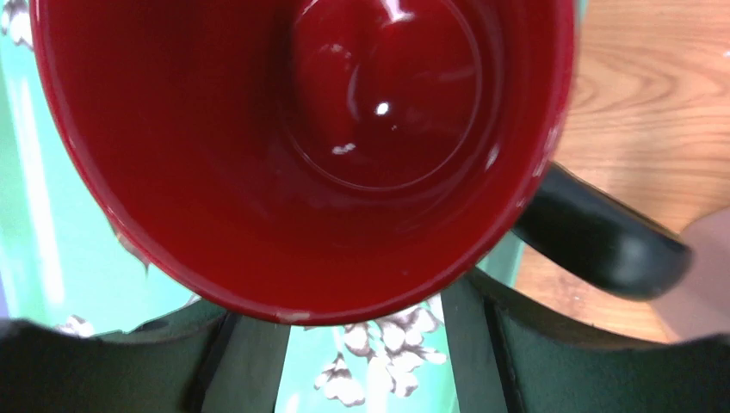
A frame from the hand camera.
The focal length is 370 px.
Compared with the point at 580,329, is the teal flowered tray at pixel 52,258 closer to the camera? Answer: No
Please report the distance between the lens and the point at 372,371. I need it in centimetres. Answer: 21.9 centimetres
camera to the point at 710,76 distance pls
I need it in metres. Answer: 0.148 metres
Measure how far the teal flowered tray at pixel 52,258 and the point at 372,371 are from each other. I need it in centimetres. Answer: 22.7 centimetres
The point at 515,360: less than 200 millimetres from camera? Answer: Yes
